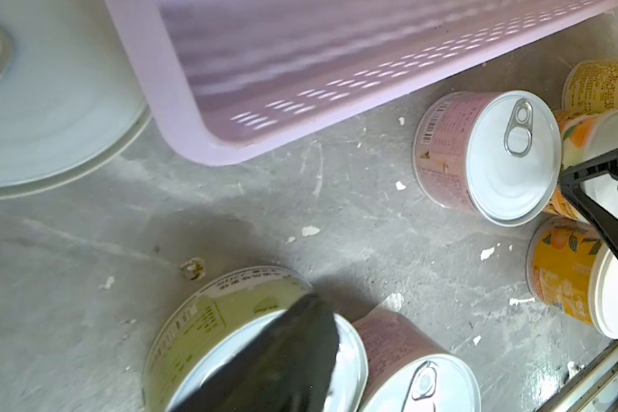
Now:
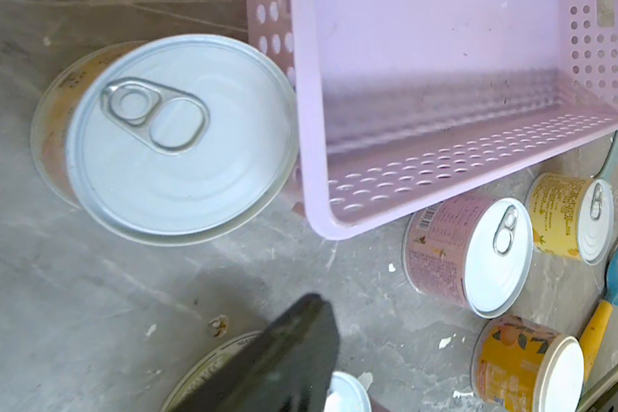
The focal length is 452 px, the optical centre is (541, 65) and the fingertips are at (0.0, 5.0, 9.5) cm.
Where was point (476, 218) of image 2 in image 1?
[472, 121]
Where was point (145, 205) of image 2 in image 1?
out of view
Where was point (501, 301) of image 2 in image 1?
[530, 205]
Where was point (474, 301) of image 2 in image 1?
[488, 210]
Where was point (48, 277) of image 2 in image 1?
out of view
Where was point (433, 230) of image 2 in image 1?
[434, 143]
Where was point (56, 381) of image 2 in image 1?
[9, 344]
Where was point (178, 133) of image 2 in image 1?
out of view
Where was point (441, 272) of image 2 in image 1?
[449, 185]
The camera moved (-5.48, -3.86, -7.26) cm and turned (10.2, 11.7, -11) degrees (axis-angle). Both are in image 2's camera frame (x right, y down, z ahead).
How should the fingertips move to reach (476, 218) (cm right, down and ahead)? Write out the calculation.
Same point in image 1: (472, 121)
Lens distortion: small
Without the rotation = (472, 121) rotated by (-10.2, -11.7, 11) degrees = (350, 186)
Shift in x = 350 - 476 = -126 px
Pixels from centre = 350 - 541 = -191 px
Depth = (focal length * move right - pixels from centre * move ahead) / shift = (452 * (-5.48) - (-191) * (-7.26)) / (-126) = (-2476.96 - 1386.66) / (-126) = -3863.62 / (-126) = 30.7 cm
Right of the camera ≈ -4.4 cm
Down from the camera ≈ 9.7 cm
From the fingertips = (right, down, depth) - fingertips = (-4.4, 9.7, 30.7) - (0.0, 5.0, 9.5) = (-4.4, 4.7, 21.2) cm
If I closed now, would that point be between the fingertips? no
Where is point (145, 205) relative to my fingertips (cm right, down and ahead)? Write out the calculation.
Same point in image 1: out of view, so can't triangulate
Depth ≈ 16.2 cm
Right of the camera ≈ -14.3 cm
Down from the camera ≈ 4.7 cm
From the fingertips = (right, down, depth) - fingertips = (-14.3, 4.7, 16.2) - (0.0, 5.0, 9.5) = (-14.3, -0.3, 6.7) cm
If I closed now, would that point be between the fingertips? no
